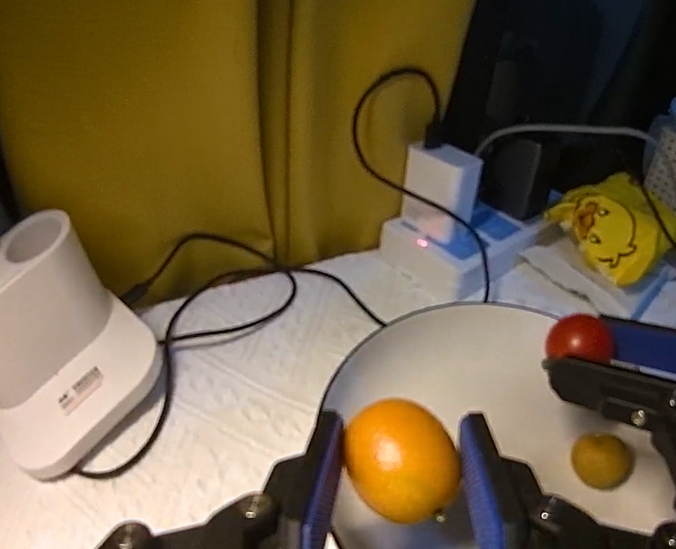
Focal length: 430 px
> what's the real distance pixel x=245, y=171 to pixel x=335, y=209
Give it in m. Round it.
It's about 0.07m.
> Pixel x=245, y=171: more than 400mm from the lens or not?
no
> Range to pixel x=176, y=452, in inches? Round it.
Its depth is about 7in.
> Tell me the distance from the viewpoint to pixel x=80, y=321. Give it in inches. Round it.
8in, roughly.
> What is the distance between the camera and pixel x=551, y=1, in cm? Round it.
Estimated at 36cm.
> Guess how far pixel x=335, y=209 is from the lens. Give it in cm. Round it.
It's 29cm away.
